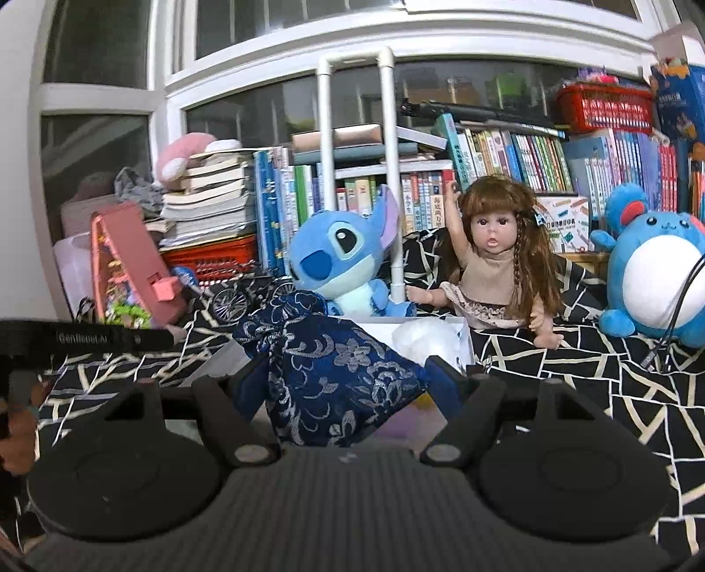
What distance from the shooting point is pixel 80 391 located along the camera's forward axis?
33.6cm

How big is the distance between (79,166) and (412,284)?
0.781 metres

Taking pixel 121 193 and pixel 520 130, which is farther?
pixel 121 193

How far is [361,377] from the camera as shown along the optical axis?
124 mm

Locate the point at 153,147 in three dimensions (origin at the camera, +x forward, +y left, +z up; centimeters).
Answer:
(75.1, 55.1, 37.5)

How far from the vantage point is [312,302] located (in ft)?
0.523

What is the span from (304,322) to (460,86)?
78.4 cm

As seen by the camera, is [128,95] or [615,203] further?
[128,95]

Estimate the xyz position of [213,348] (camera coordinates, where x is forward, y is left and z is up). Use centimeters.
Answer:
(45.9, 20.4, -10.3)

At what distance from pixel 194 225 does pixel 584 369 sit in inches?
26.20

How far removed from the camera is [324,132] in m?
0.510

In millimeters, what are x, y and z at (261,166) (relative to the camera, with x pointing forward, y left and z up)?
(535, 152, 199)

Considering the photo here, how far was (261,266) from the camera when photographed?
58.8 cm

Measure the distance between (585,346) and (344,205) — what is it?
17.64 inches

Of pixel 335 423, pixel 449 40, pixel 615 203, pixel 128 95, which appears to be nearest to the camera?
pixel 335 423

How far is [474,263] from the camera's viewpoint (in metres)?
0.444

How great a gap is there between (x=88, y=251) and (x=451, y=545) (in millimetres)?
805

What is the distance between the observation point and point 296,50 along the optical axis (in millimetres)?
643

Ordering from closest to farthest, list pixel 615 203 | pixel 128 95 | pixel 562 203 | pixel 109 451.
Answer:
pixel 109 451 < pixel 615 203 < pixel 562 203 < pixel 128 95

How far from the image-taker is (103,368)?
39.8 centimetres

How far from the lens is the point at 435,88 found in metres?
0.691

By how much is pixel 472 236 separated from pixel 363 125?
0.889 feet

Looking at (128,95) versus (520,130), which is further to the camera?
(128,95)
